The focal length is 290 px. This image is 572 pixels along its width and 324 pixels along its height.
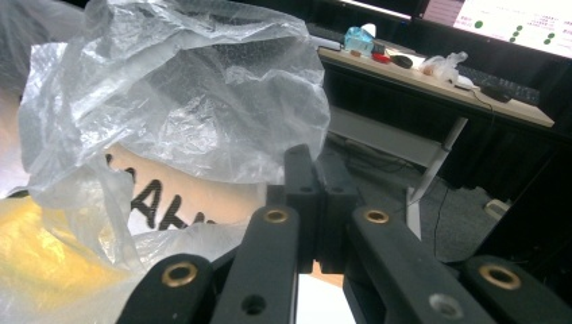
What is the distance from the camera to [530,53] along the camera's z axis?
109.1 cm

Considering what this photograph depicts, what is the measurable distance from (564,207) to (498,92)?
406mm

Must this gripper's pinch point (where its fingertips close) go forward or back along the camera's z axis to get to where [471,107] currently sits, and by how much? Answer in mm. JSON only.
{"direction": "forward", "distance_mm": 771}

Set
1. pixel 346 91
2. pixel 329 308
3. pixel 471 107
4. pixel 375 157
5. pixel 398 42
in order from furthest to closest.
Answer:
pixel 375 157
pixel 346 91
pixel 398 42
pixel 471 107
pixel 329 308

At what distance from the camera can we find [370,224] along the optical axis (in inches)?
2.81

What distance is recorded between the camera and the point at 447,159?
5.766ft

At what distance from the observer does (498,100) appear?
0.971 metres

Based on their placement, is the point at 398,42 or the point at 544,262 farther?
the point at 398,42

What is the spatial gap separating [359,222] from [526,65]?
1820 millimetres

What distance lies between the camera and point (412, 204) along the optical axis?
156.5 cm

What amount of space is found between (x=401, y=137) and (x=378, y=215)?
156.1cm

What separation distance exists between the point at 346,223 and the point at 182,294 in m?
0.046

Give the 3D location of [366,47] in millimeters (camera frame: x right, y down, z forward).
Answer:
(308, -434, 1103)

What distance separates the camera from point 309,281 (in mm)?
353

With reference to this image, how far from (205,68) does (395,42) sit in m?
1.375

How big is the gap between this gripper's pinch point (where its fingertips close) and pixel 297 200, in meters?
0.031

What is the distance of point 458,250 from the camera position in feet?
4.633

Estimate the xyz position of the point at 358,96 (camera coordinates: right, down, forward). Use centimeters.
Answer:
(38.0, -34.4, 151.8)

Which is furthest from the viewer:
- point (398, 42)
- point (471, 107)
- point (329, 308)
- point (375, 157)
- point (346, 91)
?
point (375, 157)

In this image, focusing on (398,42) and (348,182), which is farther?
(398,42)

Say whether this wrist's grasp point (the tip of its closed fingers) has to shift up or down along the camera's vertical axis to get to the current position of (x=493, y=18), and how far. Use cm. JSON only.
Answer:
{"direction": "up", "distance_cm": 56.3}

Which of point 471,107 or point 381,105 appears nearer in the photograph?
point 471,107

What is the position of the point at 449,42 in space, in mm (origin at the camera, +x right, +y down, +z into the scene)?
(710, -517, 1250)

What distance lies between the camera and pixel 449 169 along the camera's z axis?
178.2 cm

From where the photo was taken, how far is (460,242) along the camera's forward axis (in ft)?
4.798

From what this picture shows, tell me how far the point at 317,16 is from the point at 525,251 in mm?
1285

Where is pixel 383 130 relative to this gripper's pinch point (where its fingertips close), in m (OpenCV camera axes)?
(0.512, -0.179, 1.427)
